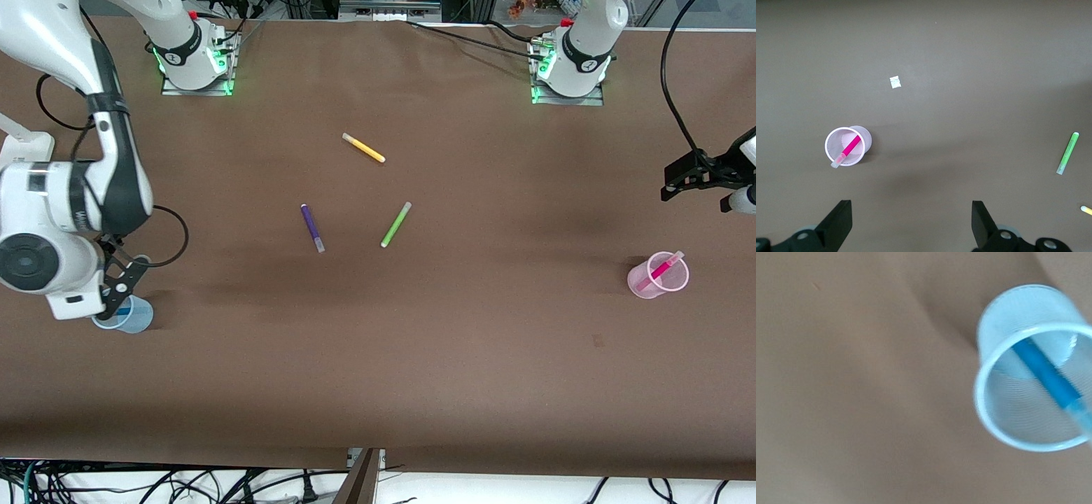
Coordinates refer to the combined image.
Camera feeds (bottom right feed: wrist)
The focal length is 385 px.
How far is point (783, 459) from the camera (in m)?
0.405
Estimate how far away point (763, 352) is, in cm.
33.8
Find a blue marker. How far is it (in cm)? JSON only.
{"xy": [1052, 387], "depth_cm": 24.8}
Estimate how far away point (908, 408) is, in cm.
35.9
